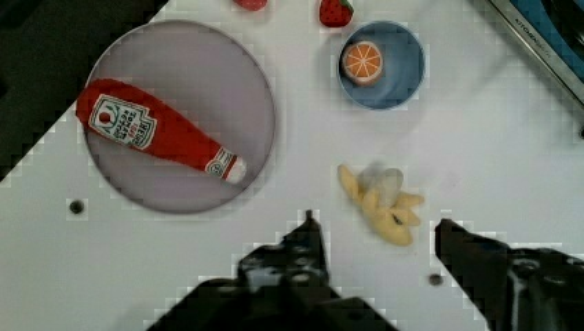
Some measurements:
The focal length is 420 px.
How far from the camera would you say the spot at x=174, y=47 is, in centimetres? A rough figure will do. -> 57 centimetres
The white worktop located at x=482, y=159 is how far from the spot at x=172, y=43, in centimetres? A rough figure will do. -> 44 centimetres
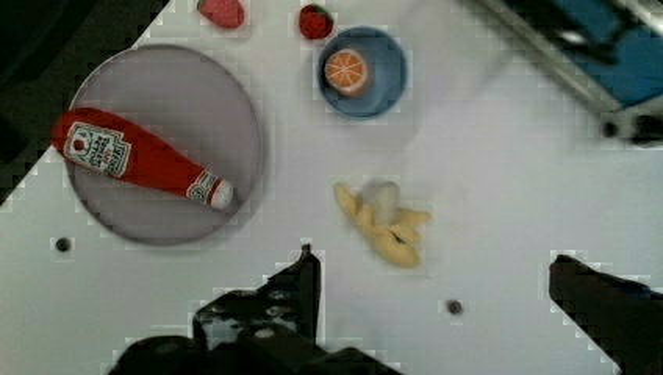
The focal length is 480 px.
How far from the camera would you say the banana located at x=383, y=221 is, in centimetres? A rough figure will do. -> 56 centimetres
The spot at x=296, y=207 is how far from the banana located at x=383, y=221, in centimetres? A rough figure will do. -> 11 centimetres
